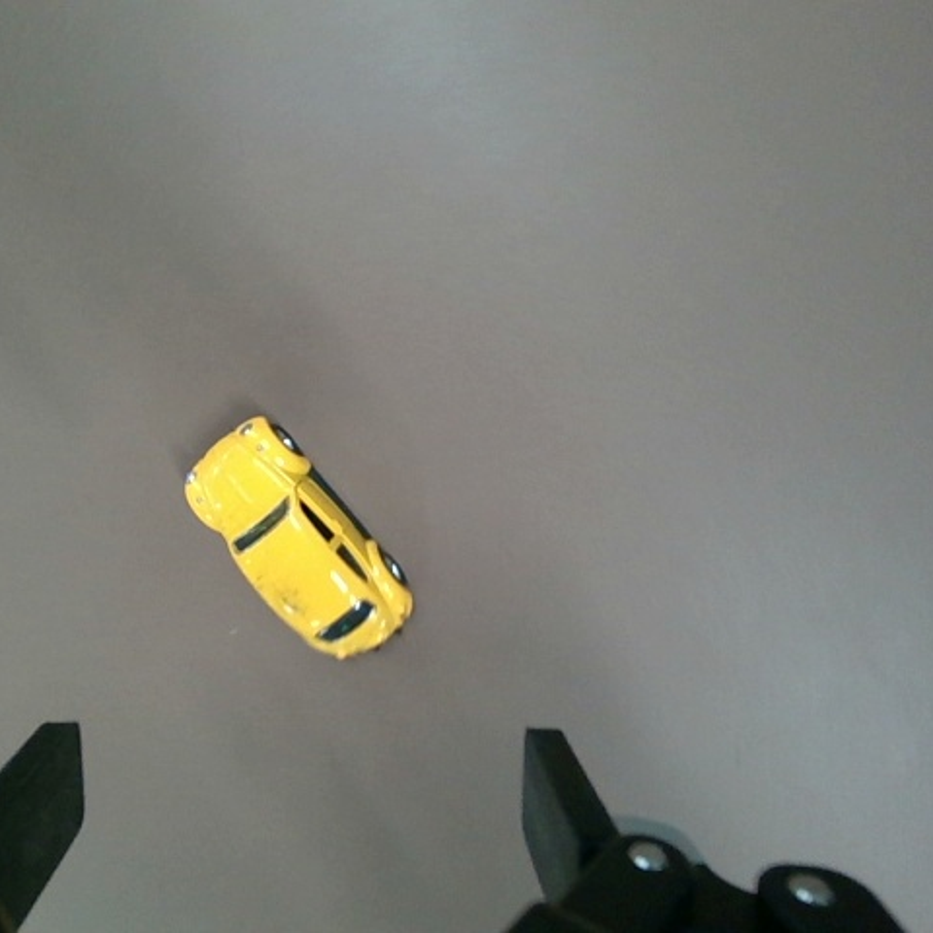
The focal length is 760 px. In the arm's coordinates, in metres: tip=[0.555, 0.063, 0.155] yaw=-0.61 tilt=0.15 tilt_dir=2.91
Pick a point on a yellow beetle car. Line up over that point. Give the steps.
Yellow beetle car: at (300, 545)
Spot straight below the gripper: (377, 559)
Error right in the picture ≈ -0.028 m
Error up in the picture ≈ 0.010 m
Picture right, in the arm's axes = (cos(yaw), sin(yaw)) = (cos(-0.61), sin(-0.61)) = (0.820, -0.573)
Picture up, in the arm's axes = (-sin(yaw), cos(yaw)) = (0.573, 0.820)
Move = error right × picture right + error up × picture up = -0.028 × (0.820, -0.573) + 0.010 × (0.573, 0.820) = (-0.017, 0.024) m
New position = tip + move = (0.555, 0.063) + (-0.017, 0.024) = (0.538, 0.087) m
Length of the move = √((-0.017)² + 0.024²) = 0.029 m
Lined up already (within 0.02 m)? 0.029 ≥ 0.02, so no
